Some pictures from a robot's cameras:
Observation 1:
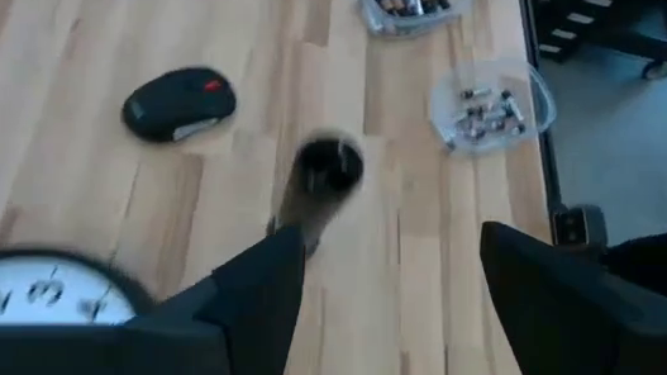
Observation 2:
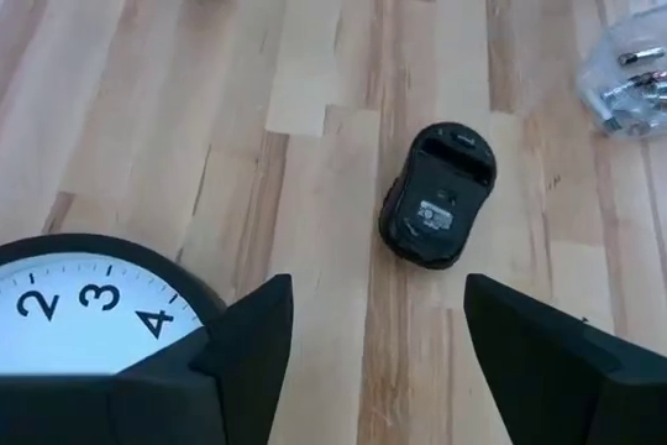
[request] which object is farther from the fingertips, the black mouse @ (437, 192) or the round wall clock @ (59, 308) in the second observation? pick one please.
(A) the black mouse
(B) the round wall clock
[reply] (B) the round wall clock
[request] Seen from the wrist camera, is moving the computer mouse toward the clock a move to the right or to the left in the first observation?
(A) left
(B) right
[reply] (A) left
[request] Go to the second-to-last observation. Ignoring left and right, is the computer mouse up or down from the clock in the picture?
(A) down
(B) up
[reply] (B) up
